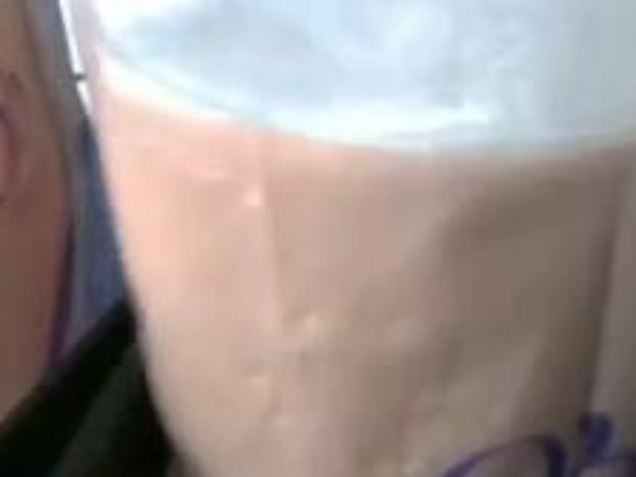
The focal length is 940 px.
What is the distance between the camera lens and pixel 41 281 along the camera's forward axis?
0.151 m

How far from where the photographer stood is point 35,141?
151mm

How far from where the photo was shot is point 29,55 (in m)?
0.153

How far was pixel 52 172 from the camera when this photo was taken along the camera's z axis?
0.157 metres

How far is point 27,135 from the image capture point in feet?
0.486
